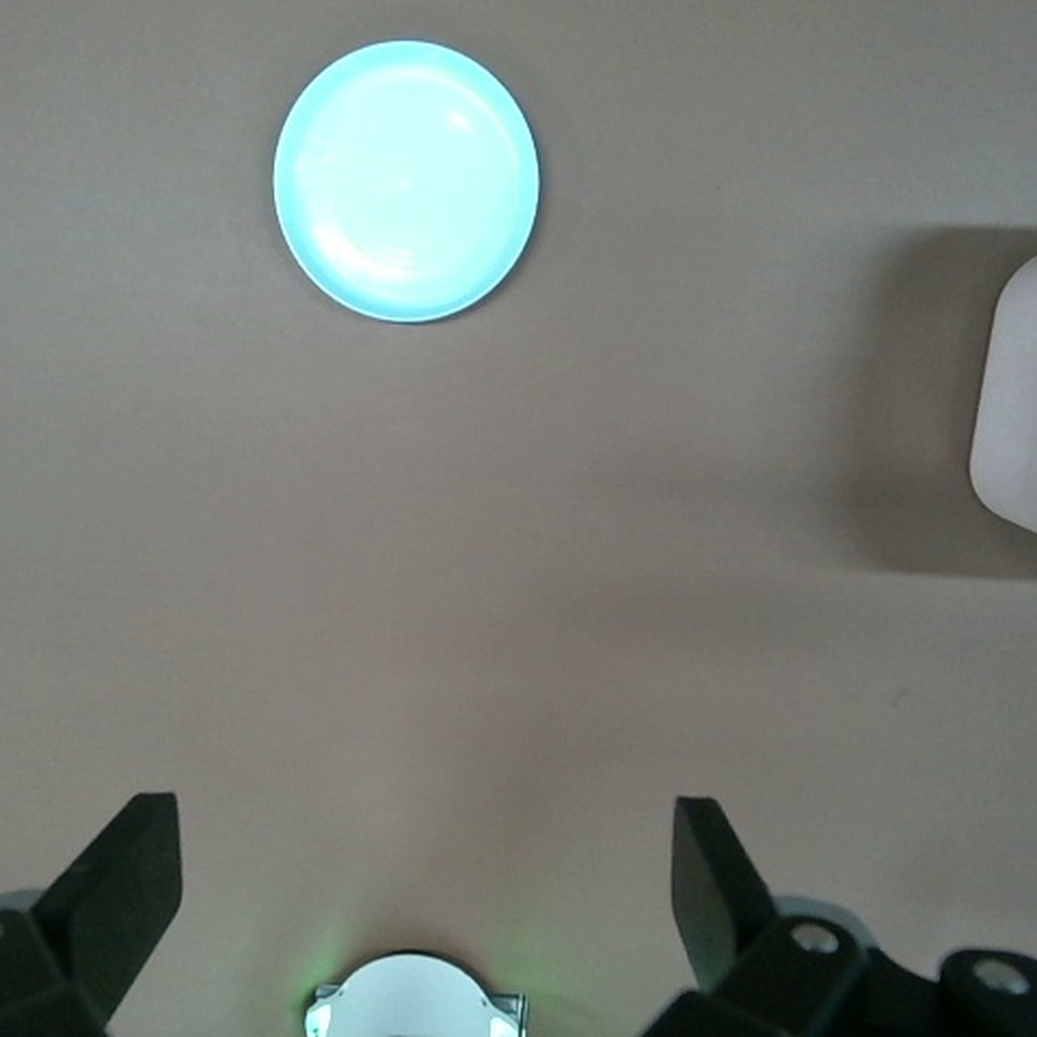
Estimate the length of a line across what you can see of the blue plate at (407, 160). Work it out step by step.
Real size ≈ 18.5 cm
Edge pixels: (275, 181), (539, 181)
Apparent size = 539 - 275 = 264 px
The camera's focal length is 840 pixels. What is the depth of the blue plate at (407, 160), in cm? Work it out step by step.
Distance from the camera = focal length · real size / apparent size = 840 · 18.5 / 264 = 58.9 cm
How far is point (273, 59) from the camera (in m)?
0.582
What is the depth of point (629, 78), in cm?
58.0
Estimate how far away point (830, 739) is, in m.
0.684
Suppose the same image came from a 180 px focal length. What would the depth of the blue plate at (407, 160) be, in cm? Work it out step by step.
Distance from the camera = focal length · real size / apparent size = 180 · 18.5 / 264 = 12.6 cm
